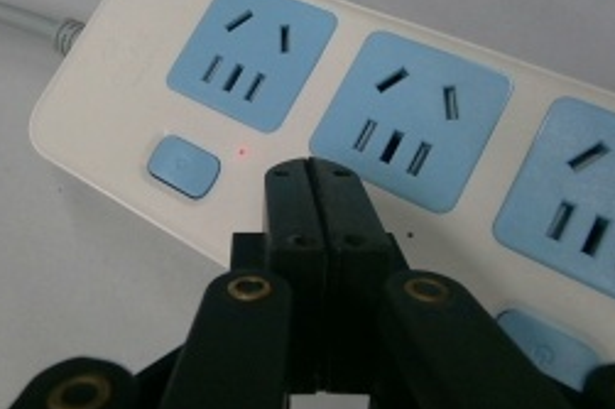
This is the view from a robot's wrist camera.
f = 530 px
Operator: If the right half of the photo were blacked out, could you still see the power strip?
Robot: no
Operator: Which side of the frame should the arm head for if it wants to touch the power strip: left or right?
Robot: right
